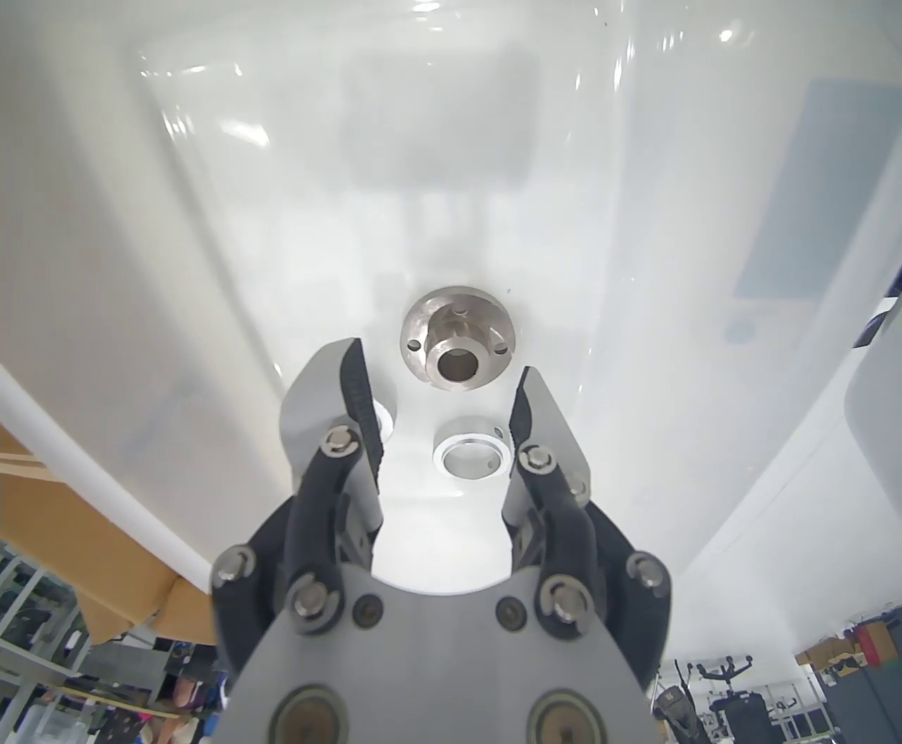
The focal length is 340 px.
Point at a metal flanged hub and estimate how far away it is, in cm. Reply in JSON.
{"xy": [459, 339], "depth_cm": 14.6}
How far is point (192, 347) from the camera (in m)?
0.182
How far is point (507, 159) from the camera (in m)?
0.125
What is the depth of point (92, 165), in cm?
12.8
